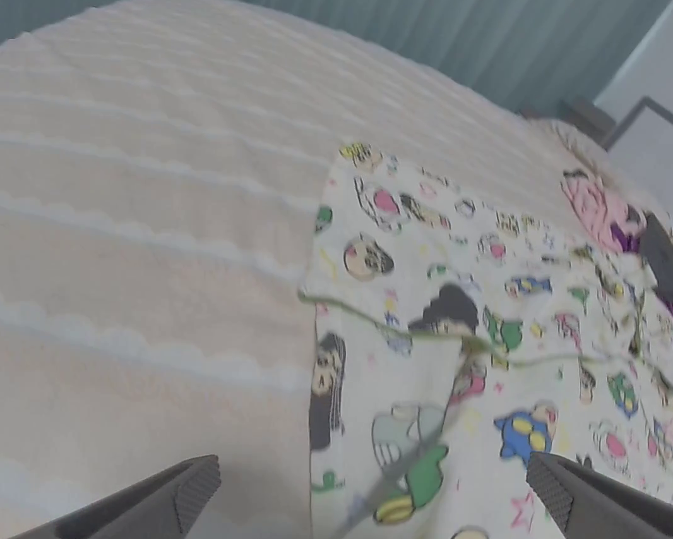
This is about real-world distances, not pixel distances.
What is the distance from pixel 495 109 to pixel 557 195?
615mm

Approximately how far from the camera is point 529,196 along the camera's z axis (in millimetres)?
512

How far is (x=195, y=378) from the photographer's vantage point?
5.85 inches

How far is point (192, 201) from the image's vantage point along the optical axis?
231 millimetres

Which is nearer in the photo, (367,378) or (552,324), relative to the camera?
(367,378)

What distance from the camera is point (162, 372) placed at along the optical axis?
0.476 feet

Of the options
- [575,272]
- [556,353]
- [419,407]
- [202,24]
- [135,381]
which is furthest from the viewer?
[202,24]

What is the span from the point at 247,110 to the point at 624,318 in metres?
0.540

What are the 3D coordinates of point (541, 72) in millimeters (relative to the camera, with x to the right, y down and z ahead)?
(1027, -1051, 1367)

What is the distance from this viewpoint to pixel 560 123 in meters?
1.177

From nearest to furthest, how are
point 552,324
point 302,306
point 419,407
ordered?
1. point 419,407
2. point 302,306
3. point 552,324

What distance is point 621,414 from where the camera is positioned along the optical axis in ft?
0.719

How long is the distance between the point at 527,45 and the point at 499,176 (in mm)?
1341

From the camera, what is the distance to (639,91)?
1.131 metres

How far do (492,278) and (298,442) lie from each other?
22.7cm

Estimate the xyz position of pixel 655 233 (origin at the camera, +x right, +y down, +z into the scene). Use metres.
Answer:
(0.688, -0.097, 0.519)

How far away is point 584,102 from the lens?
138.7 centimetres

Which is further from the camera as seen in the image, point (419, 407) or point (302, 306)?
point (302, 306)

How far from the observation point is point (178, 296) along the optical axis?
0.579 ft

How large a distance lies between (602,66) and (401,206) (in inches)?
77.66

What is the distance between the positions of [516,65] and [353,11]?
2.685ft

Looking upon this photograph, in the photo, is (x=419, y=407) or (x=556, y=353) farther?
(x=556, y=353)

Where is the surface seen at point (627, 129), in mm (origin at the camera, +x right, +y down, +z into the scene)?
(1376, -719, 1160)
